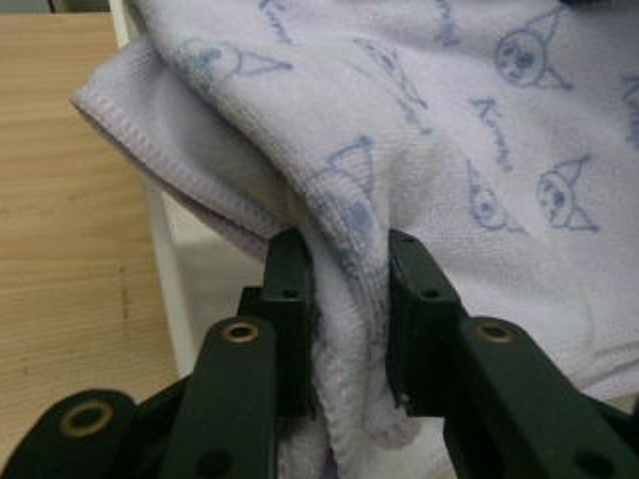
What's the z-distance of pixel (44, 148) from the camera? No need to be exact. 25cm.
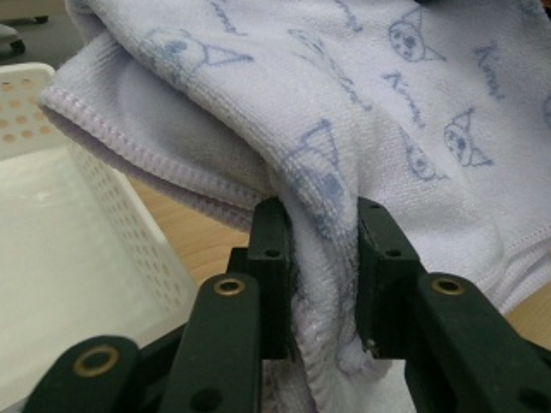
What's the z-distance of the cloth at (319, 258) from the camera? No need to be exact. 9cm.
